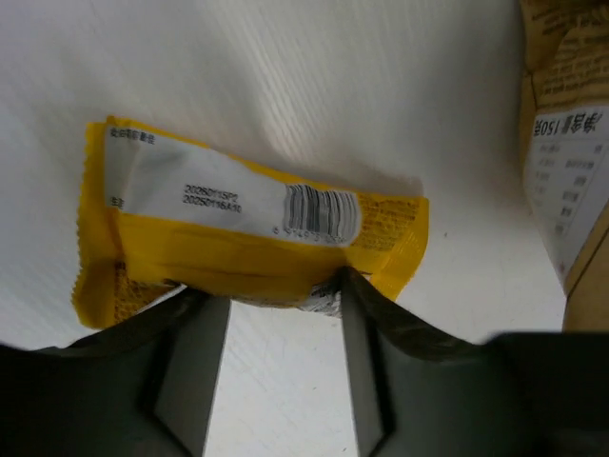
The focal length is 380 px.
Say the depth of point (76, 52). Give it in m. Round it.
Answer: 0.10 m
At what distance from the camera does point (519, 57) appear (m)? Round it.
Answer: 0.14 m
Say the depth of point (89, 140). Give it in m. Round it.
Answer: 0.11 m
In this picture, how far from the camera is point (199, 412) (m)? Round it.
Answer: 0.10 m
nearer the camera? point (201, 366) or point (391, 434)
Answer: Point (391, 434)
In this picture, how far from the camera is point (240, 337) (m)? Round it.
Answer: 0.17 m
